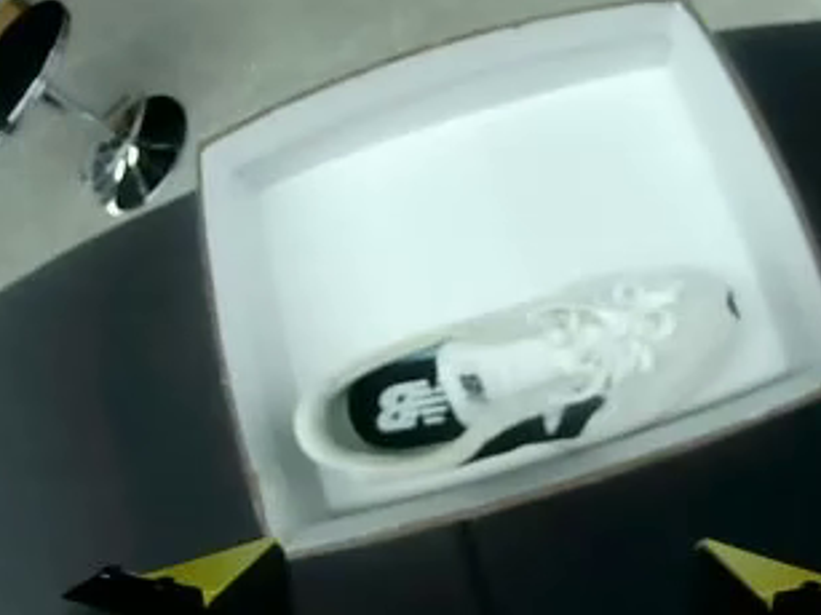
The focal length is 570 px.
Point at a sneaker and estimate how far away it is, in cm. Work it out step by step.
Location: (592, 362)
Opposite edges: (498, 314), (542, 449)
Span in pixels = √((542 - 498)² + (449 - 314)²) = 142 px
True span ≈ 8.7 cm
Distance from the camera = focal length · true span / span in pixels = 570 · 8.7 / 142 = 34.9 cm
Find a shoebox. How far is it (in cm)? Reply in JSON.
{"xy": [490, 169], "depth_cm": 43.0}
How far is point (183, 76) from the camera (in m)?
1.393
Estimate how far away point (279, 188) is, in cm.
44.1
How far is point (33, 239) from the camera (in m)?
1.336
